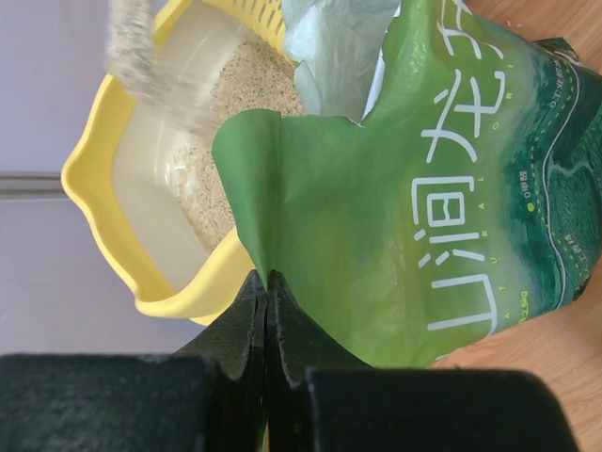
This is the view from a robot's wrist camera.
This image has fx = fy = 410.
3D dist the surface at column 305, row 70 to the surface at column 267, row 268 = 9.0 centimetres
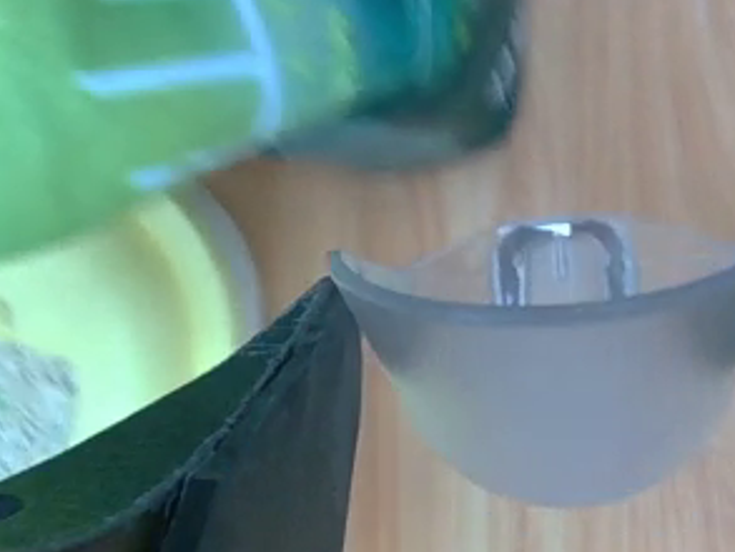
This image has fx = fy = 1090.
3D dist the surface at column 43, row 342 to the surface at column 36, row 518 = 29.1 centimetres
